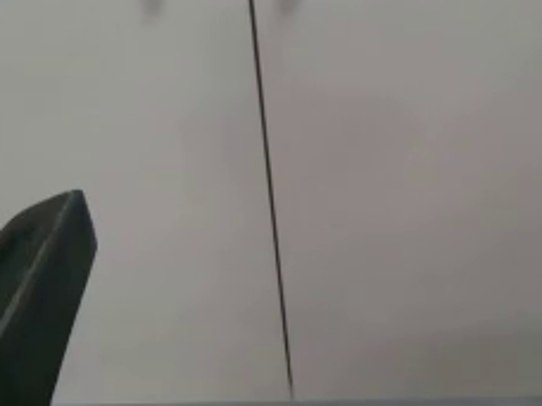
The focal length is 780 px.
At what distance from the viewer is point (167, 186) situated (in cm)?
55.0

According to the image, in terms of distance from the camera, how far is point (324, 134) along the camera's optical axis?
0.518 m

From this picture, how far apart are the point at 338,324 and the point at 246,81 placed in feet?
0.787

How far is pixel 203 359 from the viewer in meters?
0.672

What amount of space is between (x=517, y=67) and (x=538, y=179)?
0.095 meters

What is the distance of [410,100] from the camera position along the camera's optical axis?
0.498 meters

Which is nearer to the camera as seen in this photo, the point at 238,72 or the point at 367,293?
the point at 238,72

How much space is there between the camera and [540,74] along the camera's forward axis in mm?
483

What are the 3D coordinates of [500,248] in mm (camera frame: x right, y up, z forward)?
(175, -34, 579)

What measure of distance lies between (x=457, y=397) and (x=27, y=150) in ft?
1.420

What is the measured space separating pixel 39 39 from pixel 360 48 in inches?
7.64

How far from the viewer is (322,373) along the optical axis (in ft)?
2.234

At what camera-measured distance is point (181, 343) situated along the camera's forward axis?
2.160 ft

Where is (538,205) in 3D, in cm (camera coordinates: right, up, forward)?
(19.5, -0.1, 55.2)

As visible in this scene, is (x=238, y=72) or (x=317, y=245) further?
(x=317, y=245)

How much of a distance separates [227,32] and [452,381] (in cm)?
39.0

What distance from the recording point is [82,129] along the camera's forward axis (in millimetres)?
522

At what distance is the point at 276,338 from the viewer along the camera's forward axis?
651 millimetres

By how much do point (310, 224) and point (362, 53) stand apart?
14.4cm

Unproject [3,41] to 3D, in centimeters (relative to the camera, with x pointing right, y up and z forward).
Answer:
(-16.0, 9.7, 48.3)
